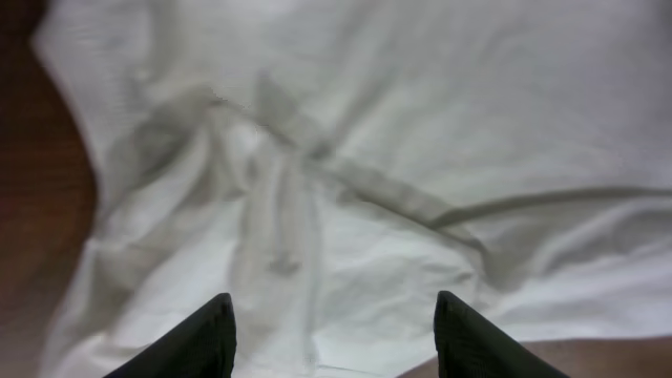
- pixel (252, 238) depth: 0.19 m
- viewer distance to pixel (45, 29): 0.15 m
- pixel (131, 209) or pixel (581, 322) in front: Pixel (131, 209)
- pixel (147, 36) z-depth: 0.16 m
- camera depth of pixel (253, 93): 0.18 m
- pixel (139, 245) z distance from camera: 0.17 m
